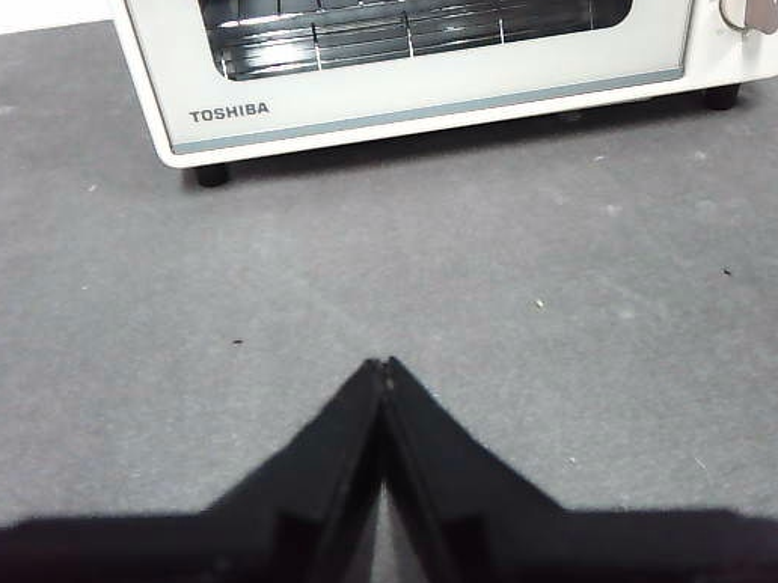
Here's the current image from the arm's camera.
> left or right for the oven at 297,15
The oven at 297,15? left.
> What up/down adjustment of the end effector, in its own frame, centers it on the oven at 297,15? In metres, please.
Move 0.06 metres up.
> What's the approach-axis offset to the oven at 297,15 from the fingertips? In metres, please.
0.26 metres ahead.
